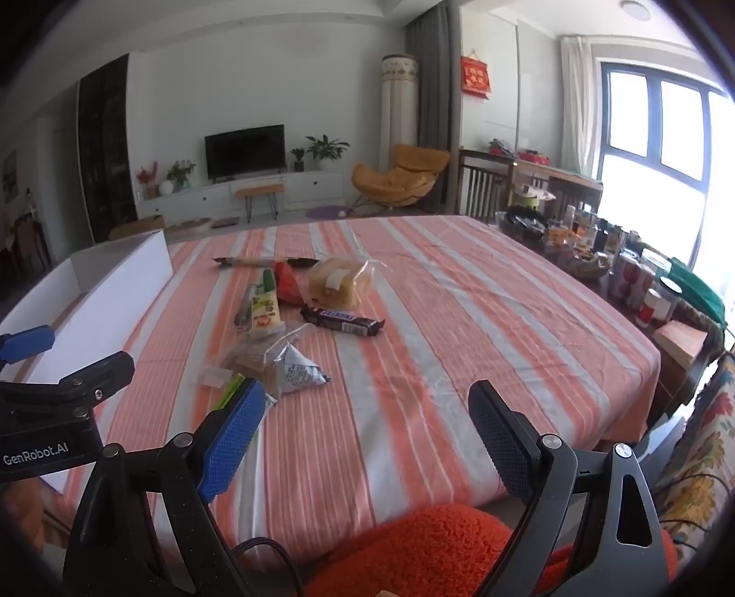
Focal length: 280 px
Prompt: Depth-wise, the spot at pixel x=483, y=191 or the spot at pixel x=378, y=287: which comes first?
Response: the spot at pixel x=378, y=287

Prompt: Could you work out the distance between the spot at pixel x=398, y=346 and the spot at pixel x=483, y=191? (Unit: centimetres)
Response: 219.5 cm

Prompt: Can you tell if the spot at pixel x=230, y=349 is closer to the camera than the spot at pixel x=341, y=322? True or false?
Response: true

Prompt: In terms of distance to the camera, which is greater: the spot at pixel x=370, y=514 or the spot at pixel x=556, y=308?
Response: the spot at pixel x=556, y=308

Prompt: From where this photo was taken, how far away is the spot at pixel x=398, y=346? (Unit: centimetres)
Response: 32.6 cm

